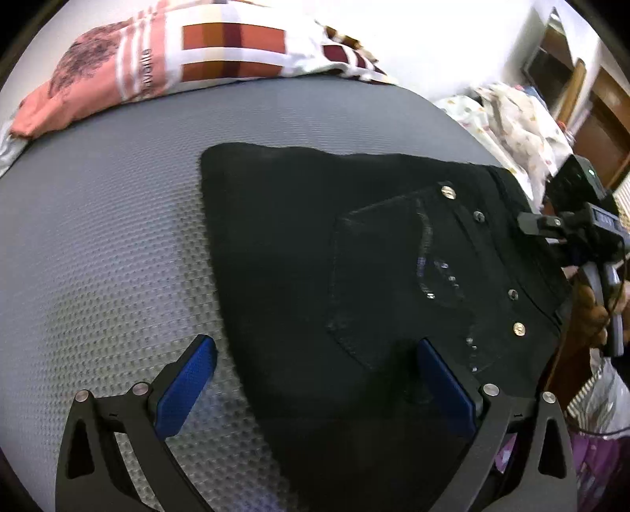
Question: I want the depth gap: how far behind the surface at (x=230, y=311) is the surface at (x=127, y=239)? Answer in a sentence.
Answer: Relative to the camera, the surface at (x=127, y=239) is deeper than the surface at (x=230, y=311) by 3.0 cm.

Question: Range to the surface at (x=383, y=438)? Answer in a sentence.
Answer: In camera coordinates, the surface at (x=383, y=438) has a depth of 8.5 cm.

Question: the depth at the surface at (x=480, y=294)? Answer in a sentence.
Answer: The picture puts the surface at (x=480, y=294) at a depth of 12.5 cm.

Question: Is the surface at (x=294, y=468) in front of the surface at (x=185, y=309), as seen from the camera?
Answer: Yes

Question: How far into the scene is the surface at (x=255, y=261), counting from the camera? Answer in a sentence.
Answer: From the viewpoint of this photo, the surface at (x=255, y=261) is 10.4 cm away.

